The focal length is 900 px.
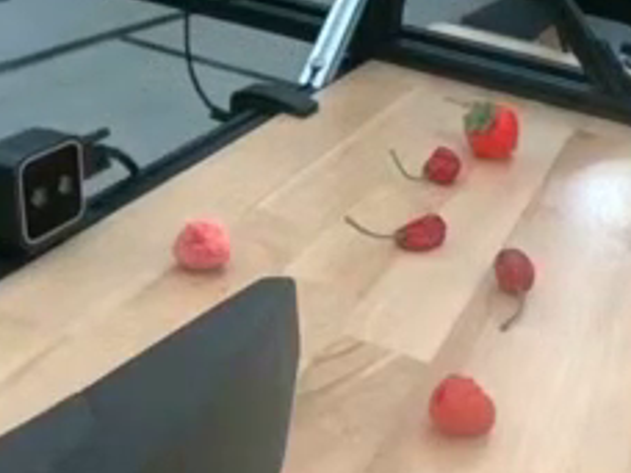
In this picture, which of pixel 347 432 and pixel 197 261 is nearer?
pixel 347 432

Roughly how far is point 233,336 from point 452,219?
46.5 cm

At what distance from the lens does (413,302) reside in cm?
45.7

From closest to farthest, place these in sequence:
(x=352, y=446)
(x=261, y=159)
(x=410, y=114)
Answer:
(x=352, y=446) → (x=261, y=159) → (x=410, y=114)

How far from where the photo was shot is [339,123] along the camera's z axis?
0.66 meters

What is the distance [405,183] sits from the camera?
0.58 m

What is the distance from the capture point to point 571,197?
59.3 centimetres

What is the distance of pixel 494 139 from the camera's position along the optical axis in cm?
62.2

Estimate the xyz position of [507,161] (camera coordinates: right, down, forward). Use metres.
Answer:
(0.140, -0.054, 0.635)

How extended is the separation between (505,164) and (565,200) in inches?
2.35

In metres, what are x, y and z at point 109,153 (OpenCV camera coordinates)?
(-0.111, -0.047, 0.513)

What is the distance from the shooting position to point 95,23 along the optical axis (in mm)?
3427

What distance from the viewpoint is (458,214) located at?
553 millimetres

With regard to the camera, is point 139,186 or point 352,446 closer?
point 352,446

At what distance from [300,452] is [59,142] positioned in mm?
202

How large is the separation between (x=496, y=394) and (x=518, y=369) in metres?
0.02

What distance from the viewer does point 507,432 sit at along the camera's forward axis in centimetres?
37.4

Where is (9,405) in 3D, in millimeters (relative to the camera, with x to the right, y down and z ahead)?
(-113, 63, 367)

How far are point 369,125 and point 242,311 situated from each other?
57.8cm

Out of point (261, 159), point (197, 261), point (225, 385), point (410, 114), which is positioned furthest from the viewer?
point (410, 114)

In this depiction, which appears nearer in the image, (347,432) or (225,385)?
(225,385)

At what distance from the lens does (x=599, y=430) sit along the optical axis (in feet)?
1.25
